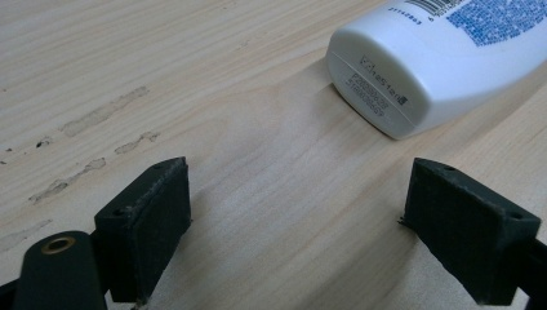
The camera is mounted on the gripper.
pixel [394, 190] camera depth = 4.3 inches
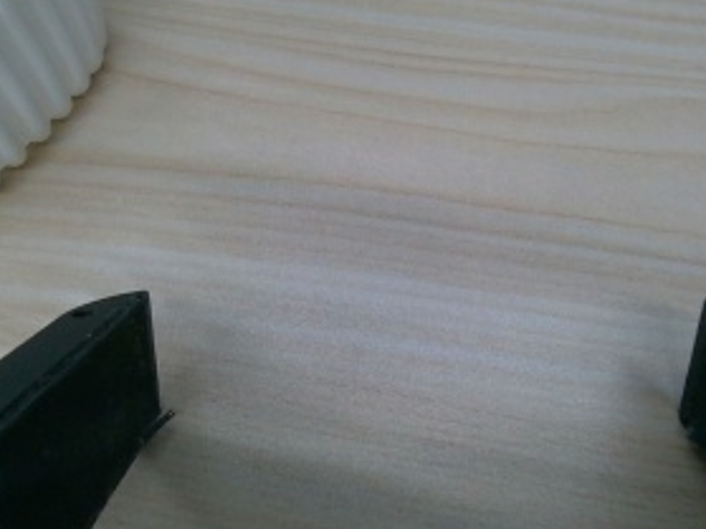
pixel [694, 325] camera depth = 5.3 inches
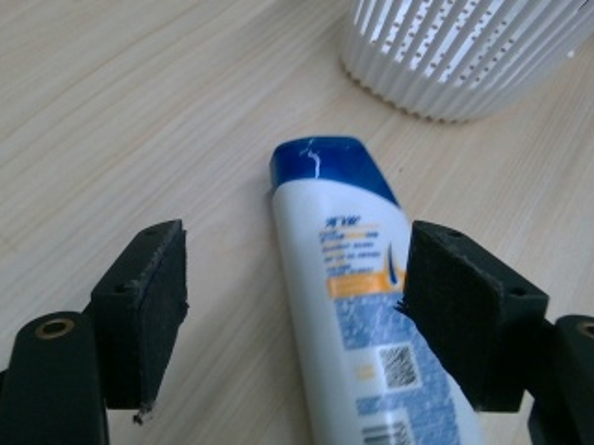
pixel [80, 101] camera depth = 7.9 inches
